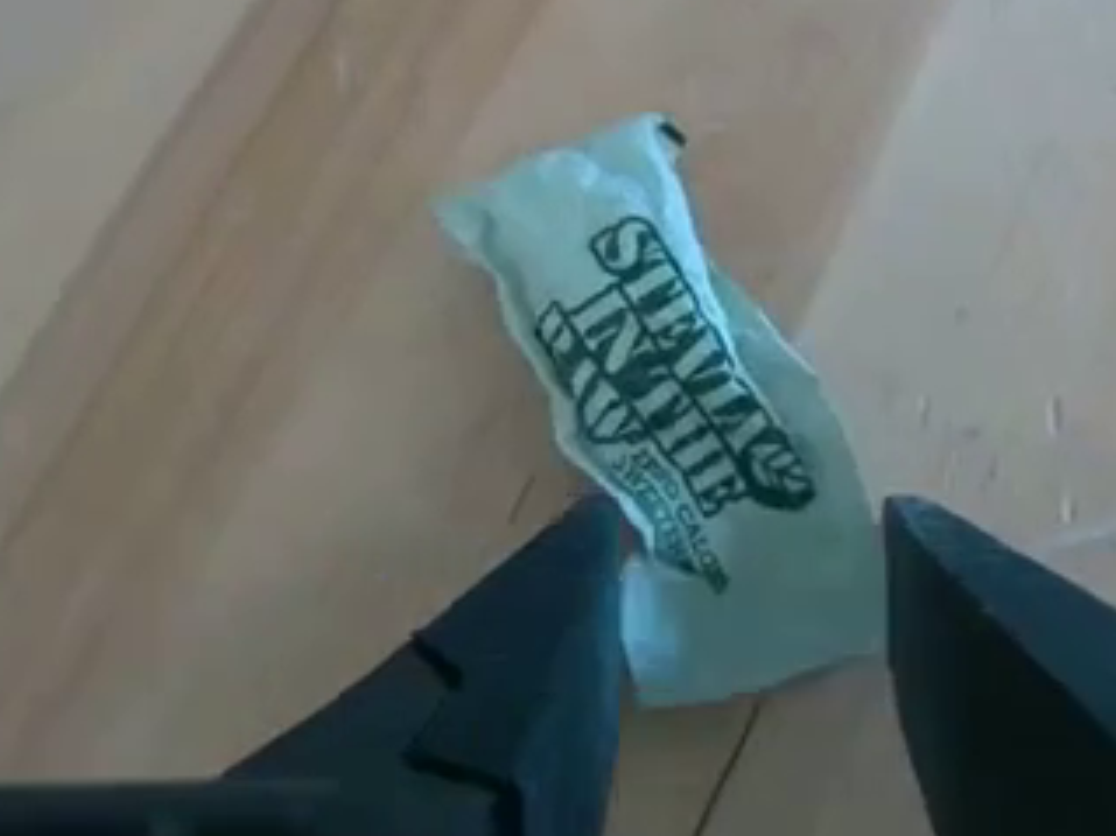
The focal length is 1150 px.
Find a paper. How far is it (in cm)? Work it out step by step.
Location: (694, 421)
Opposite edges: (565, 147), (789, 675)
Size in pixels = √((789 − 565)² + (675 − 147)²) = 574 px
Real size ≈ 5.6 cm
Distance = focal length × real size ÷ size in pixels = 1150 × 5.6 ÷ 574 = 11.2 cm
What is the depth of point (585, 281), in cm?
11.1
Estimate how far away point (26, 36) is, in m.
0.135
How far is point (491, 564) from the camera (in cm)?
11.1
